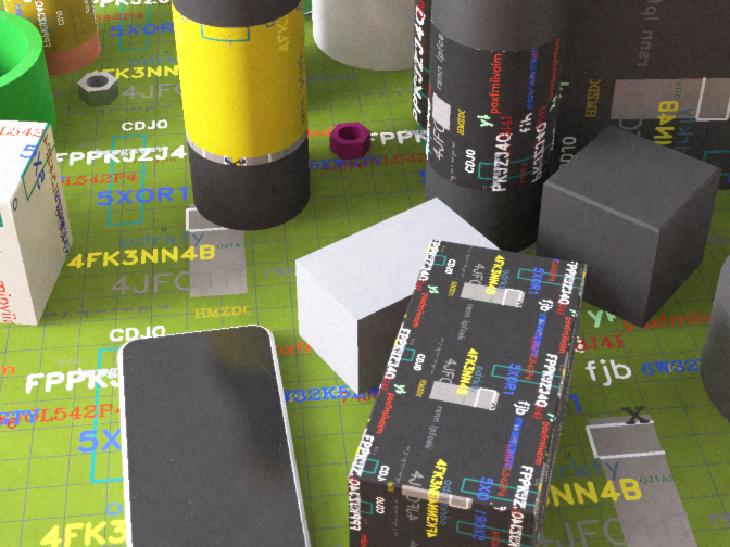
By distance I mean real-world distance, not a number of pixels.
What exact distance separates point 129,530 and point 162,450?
41mm

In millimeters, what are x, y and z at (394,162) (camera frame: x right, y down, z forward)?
(16, -59, 702)

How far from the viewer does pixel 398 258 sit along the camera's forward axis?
57.4 centimetres

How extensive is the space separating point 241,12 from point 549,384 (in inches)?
8.66

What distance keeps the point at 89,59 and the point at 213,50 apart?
0.205 m

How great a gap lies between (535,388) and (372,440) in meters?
0.063

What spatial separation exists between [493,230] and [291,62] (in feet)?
0.407

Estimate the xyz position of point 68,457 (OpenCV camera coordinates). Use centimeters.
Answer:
(-12.2, 7.6, 54.7)

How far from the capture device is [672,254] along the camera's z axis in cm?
59.4

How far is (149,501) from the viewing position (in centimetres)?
51.9

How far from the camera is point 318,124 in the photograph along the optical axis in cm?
72.8

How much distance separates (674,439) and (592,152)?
13.8cm

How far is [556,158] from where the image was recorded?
0.667 m

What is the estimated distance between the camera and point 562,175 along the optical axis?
0.596 metres

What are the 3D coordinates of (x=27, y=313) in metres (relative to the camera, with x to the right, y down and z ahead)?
(-0.153, 0.018, 0.602)

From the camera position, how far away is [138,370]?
57.4 cm

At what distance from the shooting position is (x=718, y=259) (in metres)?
0.641

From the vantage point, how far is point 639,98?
64.4cm
